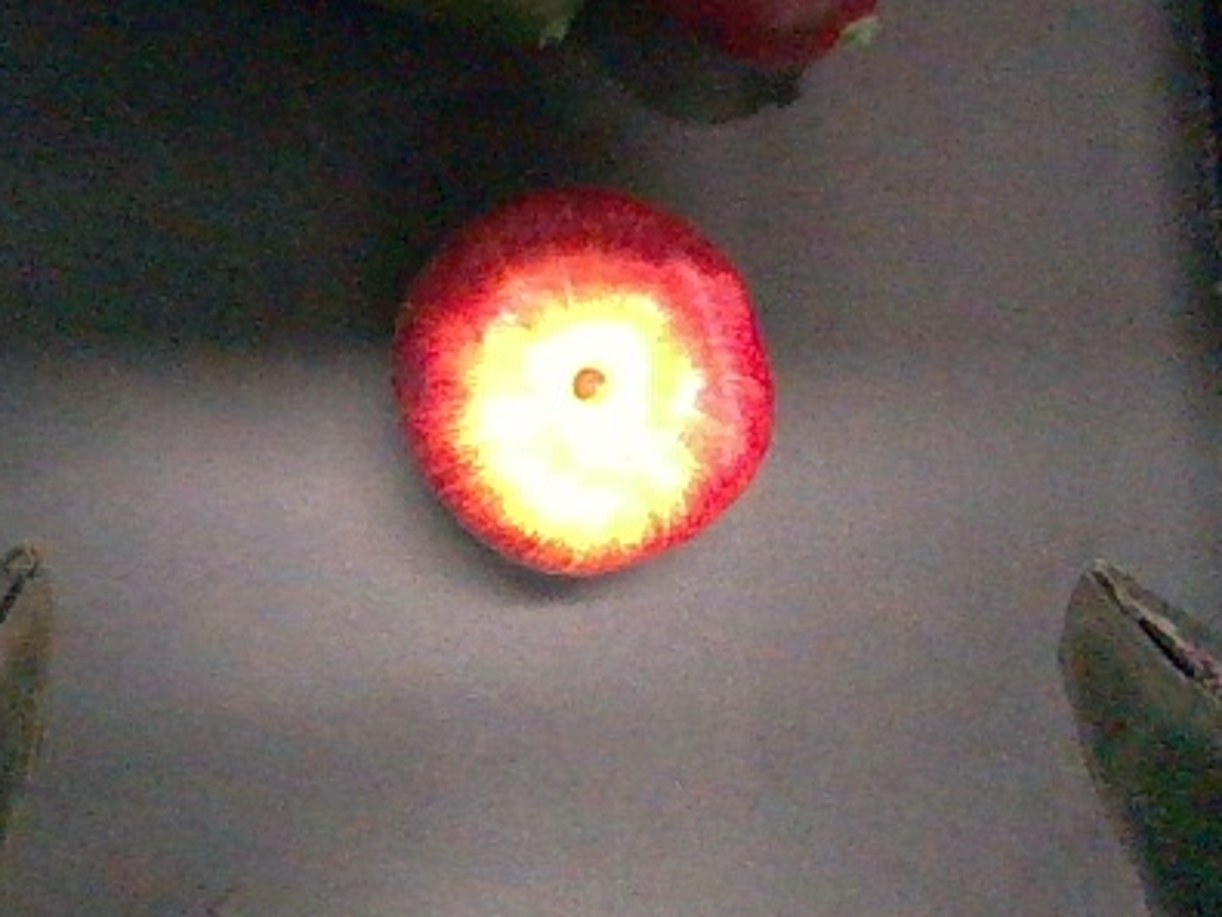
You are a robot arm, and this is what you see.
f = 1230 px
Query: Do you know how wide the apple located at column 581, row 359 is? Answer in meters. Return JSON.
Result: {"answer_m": 0.071}
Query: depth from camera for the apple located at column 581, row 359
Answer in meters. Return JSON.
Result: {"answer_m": 0.233}
